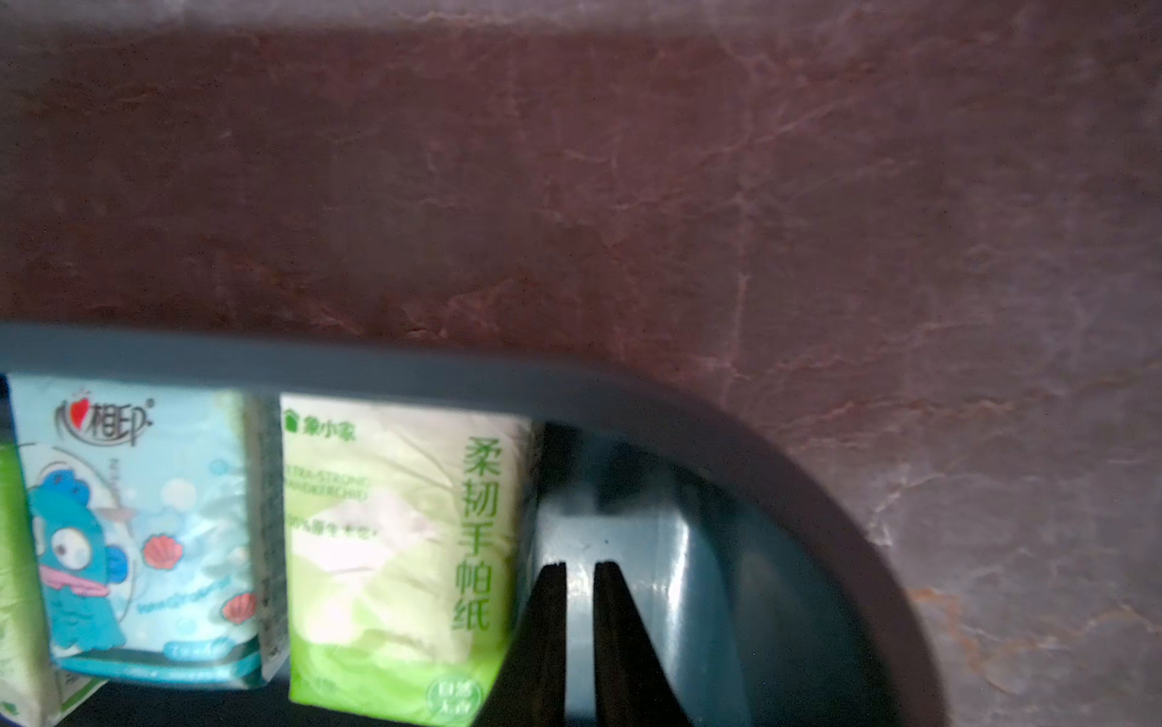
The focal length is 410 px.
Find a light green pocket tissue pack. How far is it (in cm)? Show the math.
Pixel: (405, 480)
Edges: (287, 552), (514, 574)
Apparent size = √((514 - 287)² + (574 - 552)²) = 228 px
True size ≈ 4.8 cm
Distance from the camera = focal length × true size / apparent size = 410 × 4.8 / 228 = 8.6 cm
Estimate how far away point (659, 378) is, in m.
0.106
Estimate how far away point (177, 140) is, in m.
0.107
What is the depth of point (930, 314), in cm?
9.8
